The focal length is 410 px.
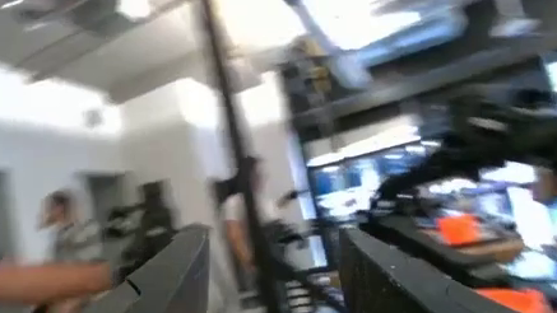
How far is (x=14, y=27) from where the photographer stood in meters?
2.764

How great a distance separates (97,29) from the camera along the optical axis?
281.6cm

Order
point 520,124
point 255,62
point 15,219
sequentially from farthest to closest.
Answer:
point 255,62, point 15,219, point 520,124

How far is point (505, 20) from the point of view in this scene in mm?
3975

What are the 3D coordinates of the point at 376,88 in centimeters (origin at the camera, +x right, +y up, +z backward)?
(99.4, 69.1, -439.7)

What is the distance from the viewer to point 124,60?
3668mm

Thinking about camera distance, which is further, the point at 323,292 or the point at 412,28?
the point at 412,28

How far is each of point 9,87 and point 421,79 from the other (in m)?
3.757

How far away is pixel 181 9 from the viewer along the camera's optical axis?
3.189 meters

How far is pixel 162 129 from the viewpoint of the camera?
13.214ft

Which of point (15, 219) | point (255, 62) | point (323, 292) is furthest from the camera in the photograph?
point (255, 62)

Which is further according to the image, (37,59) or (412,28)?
(412,28)

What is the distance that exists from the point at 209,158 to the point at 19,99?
170.1 cm

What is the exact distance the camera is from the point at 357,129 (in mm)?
4415

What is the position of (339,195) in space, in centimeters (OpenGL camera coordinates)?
(55.5, -36.2, -387.7)

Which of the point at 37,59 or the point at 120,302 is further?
the point at 37,59

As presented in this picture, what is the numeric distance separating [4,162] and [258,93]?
228.3cm

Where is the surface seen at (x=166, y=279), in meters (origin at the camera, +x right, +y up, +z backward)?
(-0.021, -0.023, -0.074)

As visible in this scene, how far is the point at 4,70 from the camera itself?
10.621 feet

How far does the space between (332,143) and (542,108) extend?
151.88 inches

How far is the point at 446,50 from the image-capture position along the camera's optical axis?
422.3 cm

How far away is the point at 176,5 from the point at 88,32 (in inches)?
25.77

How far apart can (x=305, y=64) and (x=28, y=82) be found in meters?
2.603
